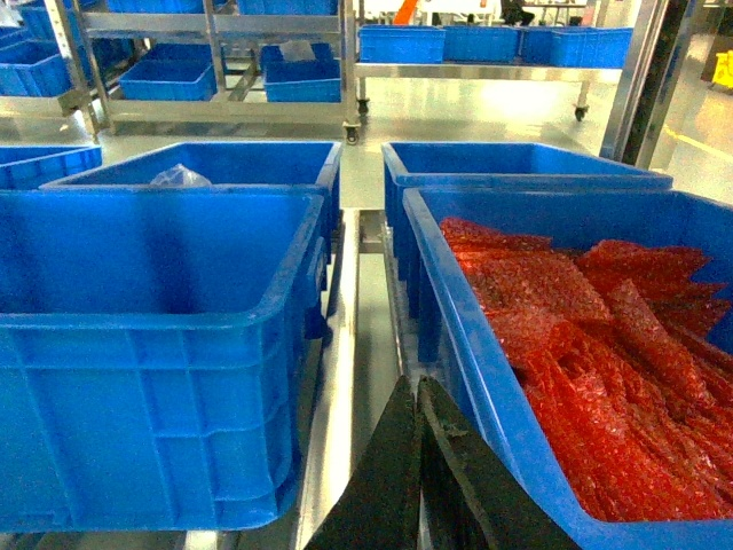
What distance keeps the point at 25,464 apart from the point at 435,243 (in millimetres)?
311

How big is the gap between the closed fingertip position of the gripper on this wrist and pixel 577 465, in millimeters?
184

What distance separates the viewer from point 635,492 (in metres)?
0.221

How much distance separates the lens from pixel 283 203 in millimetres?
547

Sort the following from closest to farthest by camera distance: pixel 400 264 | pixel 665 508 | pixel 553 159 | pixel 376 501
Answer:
pixel 376 501, pixel 665 508, pixel 400 264, pixel 553 159

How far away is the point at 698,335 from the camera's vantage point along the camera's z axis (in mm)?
482

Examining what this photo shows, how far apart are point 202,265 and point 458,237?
0.317 m

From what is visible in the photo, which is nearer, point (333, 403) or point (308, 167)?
point (333, 403)

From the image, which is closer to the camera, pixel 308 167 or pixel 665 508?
pixel 665 508

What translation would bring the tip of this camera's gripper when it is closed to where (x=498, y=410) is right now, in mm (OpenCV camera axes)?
(41, 30, 83)

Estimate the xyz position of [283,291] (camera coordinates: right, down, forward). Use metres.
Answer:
(-0.057, 0.007, 0.285)

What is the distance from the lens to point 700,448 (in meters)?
0.292

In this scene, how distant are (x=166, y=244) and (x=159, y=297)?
0.074 m

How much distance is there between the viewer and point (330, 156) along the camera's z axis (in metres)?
0.810

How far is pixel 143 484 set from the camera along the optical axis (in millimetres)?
291

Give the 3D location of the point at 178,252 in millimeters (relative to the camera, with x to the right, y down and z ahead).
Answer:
(-243, -35, 567)

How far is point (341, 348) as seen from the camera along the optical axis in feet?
1.667

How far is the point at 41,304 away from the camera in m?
0.583

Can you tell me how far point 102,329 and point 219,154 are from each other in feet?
2.662

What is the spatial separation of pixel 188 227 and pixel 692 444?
530mm

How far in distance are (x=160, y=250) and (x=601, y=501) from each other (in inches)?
20.77

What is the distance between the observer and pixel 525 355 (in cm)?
33.8

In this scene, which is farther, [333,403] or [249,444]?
[333,403]

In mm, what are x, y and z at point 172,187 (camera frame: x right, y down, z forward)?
(-244, -113, 553)

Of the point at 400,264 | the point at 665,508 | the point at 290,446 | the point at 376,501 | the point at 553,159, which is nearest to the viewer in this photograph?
the point at 376,501

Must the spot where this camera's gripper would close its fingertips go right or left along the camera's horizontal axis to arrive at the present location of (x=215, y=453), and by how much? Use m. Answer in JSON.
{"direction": "left", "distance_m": 0.108}

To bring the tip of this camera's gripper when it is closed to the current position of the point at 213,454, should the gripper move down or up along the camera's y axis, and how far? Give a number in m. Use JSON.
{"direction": "down", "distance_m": 0.086}
